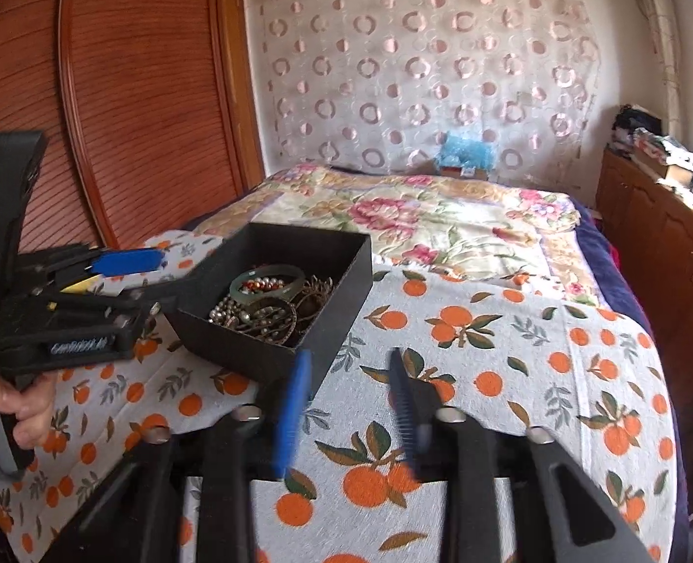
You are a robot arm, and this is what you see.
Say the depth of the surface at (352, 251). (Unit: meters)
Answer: I'd say 0.250m.
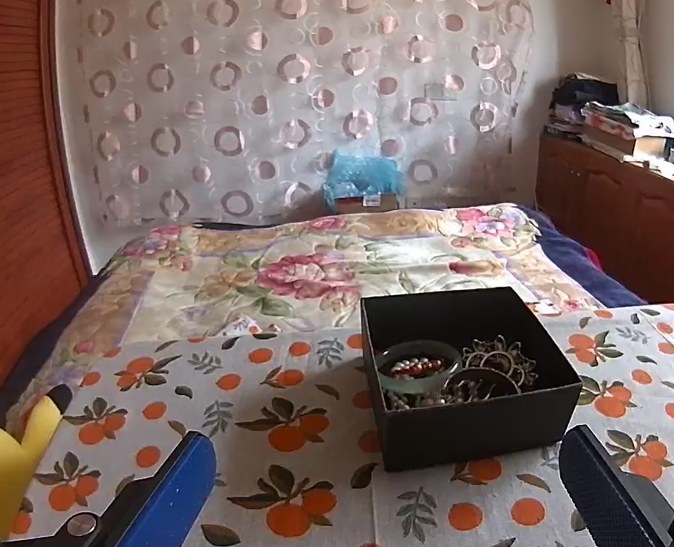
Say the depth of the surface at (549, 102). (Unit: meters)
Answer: I'd say 1.999m.
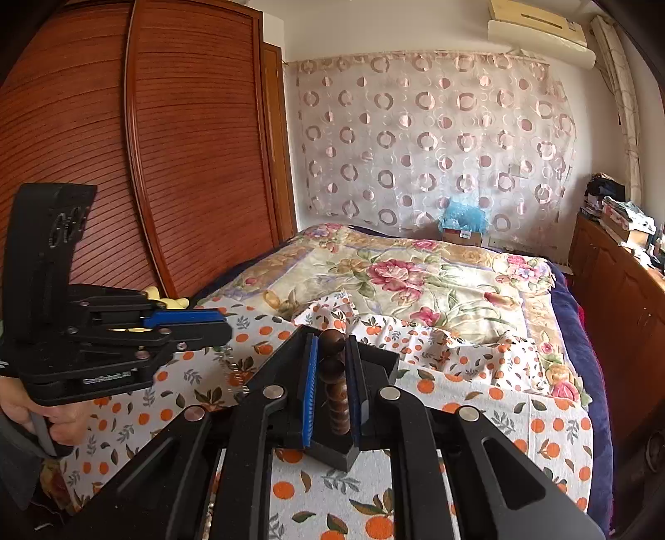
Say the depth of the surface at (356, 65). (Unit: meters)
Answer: I'd say 1.487m.
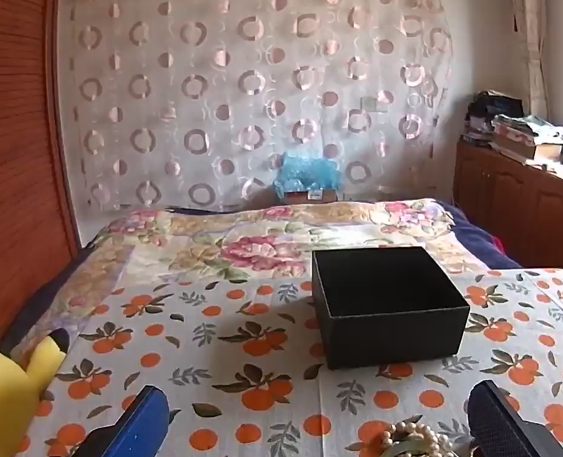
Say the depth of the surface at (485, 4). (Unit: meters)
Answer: I'd say 1.874m.
